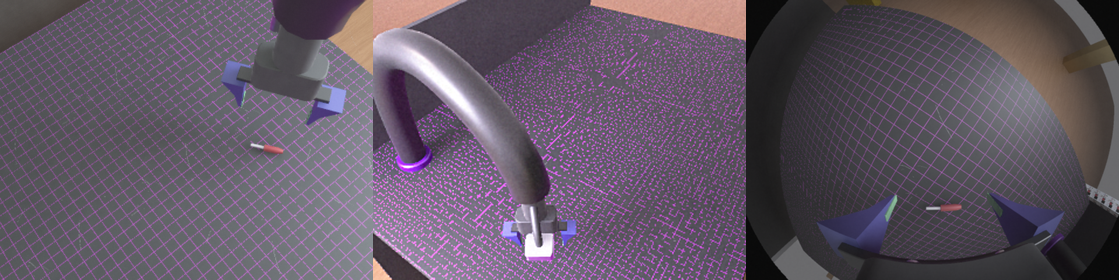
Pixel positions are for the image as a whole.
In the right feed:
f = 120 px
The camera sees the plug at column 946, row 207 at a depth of 13.2 centimetres.
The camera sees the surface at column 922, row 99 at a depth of 12.6 centimetres.
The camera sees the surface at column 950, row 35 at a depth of 11.4 centimetres.
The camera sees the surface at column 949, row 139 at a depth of 13.0 centimetres.
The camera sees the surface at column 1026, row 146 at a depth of 12.8 centimetres.
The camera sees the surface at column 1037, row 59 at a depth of 78.1 centimetres.
